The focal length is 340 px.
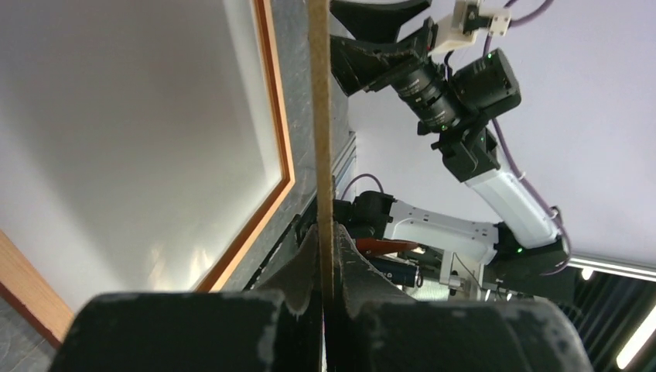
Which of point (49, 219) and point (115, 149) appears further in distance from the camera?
point (115, 149)

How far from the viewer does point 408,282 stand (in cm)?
100.7

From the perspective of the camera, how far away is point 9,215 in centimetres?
18.5

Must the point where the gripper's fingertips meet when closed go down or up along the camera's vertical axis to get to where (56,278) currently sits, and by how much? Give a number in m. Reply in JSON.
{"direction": "down", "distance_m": 0.040}

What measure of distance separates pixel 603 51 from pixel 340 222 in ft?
1.997

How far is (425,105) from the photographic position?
416mm

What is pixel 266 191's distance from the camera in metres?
0.473

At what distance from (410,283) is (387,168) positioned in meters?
0.356

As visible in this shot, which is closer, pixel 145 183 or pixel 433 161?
pixel 145 183

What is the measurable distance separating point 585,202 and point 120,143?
0.958m

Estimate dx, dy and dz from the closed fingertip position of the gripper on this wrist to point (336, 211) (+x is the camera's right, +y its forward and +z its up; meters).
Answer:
(0.008, 0.495, -0.028)

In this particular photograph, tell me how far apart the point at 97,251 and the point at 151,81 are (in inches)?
5.26

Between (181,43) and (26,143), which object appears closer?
(26,143)

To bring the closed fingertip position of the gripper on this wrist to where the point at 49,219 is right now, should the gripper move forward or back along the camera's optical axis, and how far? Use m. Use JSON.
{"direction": "forward", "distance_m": 0.056}

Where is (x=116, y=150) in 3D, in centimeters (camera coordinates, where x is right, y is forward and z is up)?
(-15.8, 24.2, 2.7)

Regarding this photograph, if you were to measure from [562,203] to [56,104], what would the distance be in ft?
3.191

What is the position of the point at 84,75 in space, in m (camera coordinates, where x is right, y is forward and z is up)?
(-0.160, 0.213, 0.072)

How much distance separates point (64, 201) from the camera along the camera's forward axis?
0.212 meters

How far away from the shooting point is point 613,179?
2.504 feet

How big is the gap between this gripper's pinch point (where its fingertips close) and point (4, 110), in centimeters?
18.5

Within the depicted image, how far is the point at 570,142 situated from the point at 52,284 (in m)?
0.908

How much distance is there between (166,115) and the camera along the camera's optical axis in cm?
28.3

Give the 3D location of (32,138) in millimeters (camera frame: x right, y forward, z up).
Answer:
(-173, 191, 28)

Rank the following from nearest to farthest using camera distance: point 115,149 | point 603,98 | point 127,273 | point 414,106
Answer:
1. point 115,149
2. point 127,273
3. point 414,106
4. point 603,98

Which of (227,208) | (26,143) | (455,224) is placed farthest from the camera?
(455,224)

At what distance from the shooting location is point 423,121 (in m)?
0.441

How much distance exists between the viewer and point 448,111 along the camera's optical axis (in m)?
0.418
